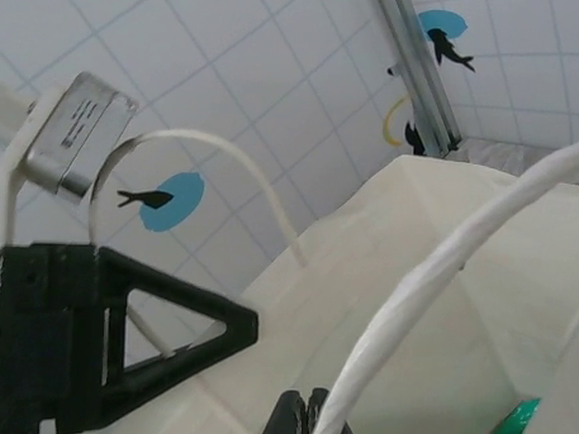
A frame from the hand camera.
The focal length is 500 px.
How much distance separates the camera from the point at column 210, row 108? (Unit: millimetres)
564 millimetres
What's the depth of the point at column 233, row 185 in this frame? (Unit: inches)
23.7 inches
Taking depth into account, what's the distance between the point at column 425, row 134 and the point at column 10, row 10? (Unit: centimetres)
54.3 centimetres
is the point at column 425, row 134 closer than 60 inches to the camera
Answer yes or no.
Yes
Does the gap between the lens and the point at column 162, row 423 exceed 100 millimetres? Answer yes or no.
Yes
